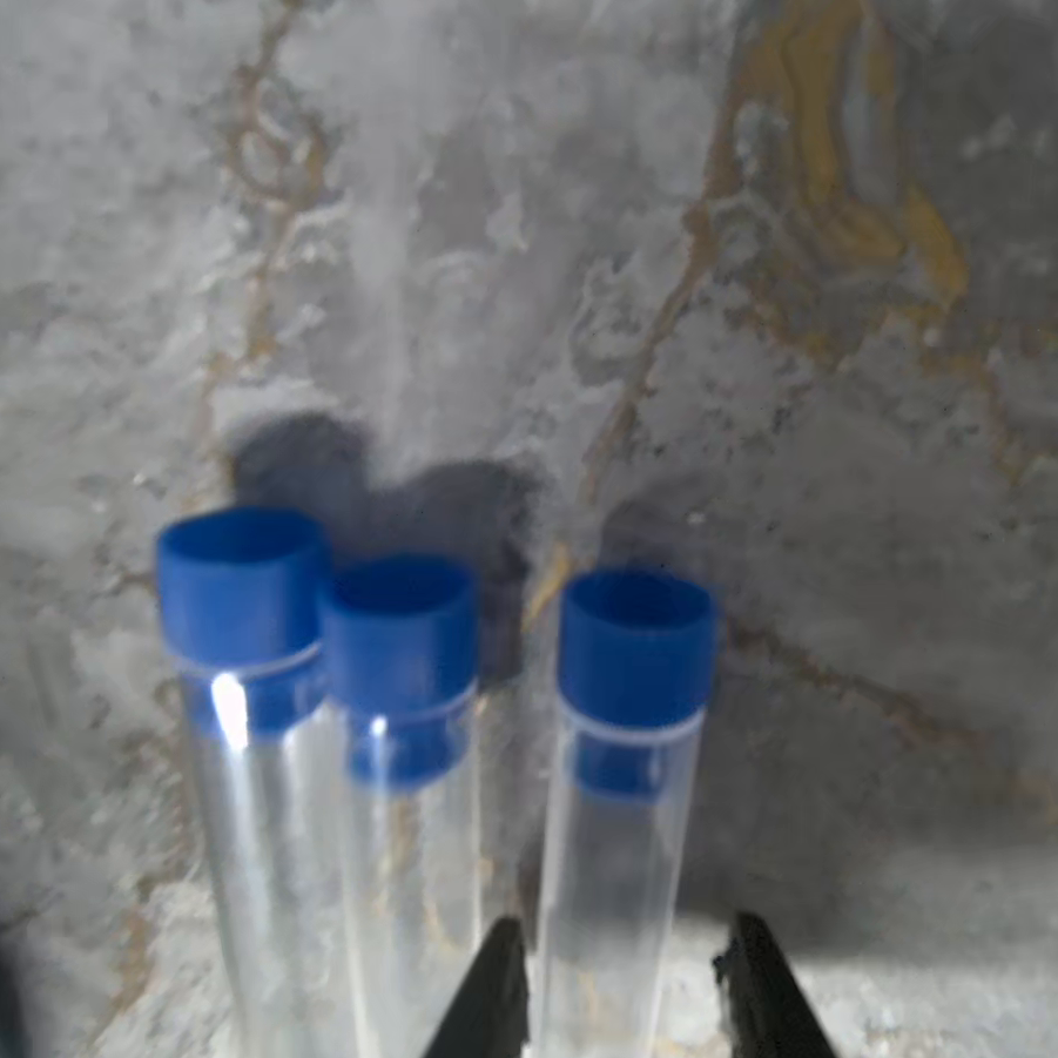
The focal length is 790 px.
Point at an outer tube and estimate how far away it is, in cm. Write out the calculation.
Pixel: (613, 802)
Opposite edges: (540, 899), (673, 908)
Size in pixels = sqrt((673 - 540)^2 + (908 - 899)^2) = 133 px
True size: about 1.6 cm
Distance from the camera = focal length * true size / size in pixels = 790 * 1.6 / 133 = 9.5 cm
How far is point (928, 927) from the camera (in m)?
0.10
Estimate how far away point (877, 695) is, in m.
0.09
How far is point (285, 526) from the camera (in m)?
0.08
